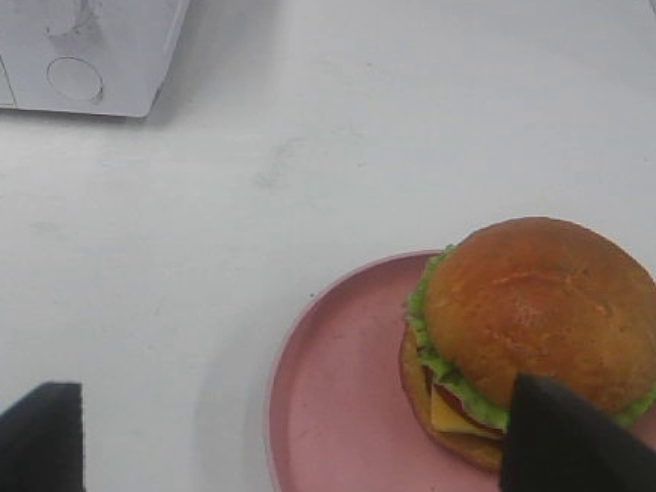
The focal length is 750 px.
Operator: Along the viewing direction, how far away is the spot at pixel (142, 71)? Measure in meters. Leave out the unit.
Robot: 0.491
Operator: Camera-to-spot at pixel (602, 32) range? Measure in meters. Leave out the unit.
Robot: 0.651
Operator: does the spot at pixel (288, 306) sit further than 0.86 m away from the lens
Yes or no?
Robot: No.
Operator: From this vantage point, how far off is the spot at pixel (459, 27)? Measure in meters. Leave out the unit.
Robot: 0.644
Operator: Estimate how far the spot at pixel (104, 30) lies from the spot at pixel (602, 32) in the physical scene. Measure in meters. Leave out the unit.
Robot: 0.418
